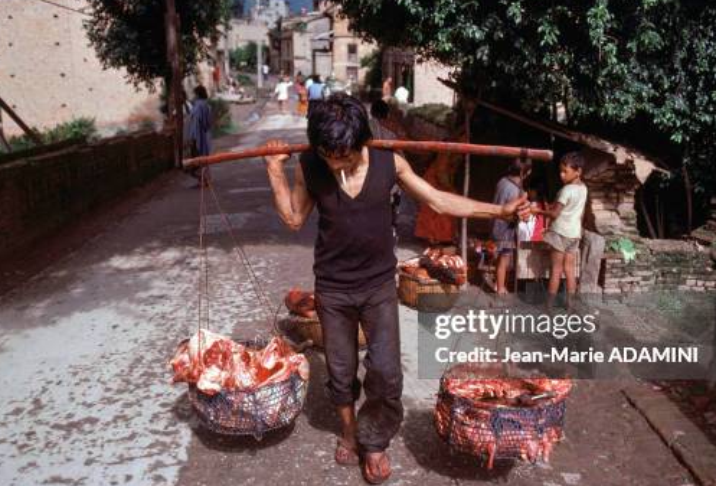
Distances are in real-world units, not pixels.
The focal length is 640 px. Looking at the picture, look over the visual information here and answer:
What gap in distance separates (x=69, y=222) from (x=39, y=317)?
4509 millimetres

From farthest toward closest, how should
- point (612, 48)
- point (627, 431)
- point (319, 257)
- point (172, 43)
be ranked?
point (172, 43) → point (612, 48) → point (627, 431) → point (319, 257)

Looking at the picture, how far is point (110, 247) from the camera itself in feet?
29.1

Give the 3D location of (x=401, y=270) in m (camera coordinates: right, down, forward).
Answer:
(0.44, 0.28, 6.56)

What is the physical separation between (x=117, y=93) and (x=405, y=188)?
25.6 metres

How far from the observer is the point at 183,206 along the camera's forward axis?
1162 centimetres

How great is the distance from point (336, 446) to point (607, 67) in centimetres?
446

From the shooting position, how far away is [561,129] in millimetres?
7330

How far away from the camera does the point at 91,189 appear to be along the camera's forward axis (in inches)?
445

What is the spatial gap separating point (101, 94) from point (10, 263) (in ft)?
67.4

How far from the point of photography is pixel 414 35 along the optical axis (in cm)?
655

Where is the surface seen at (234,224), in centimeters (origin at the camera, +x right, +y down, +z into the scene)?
(-195, -29, 998)

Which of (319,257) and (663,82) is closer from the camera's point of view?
(319,257)

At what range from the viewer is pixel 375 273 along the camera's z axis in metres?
3.54

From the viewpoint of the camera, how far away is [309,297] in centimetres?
566

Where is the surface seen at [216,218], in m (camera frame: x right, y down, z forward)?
(-2.34, -0.41, 10.52)

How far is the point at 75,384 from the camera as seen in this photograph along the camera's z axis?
483 cm

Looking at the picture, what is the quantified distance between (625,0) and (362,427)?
4.84 m

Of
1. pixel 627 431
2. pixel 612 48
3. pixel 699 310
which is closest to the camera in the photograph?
pixel 627 431

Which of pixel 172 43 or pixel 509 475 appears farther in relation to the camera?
pixel 172 43

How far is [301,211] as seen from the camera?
3.70 meters

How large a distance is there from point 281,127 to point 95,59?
846 cm
